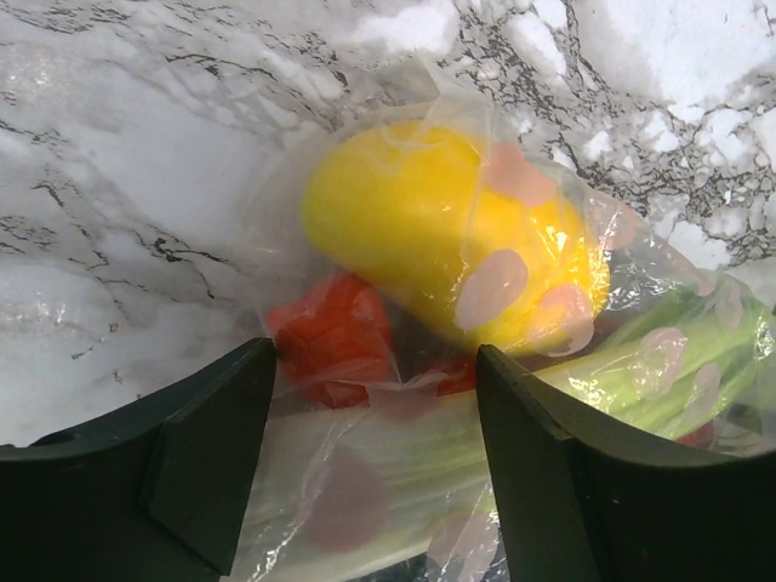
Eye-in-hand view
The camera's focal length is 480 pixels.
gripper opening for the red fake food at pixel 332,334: 3.5 centimeters
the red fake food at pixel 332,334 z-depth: 13.5 centimeters
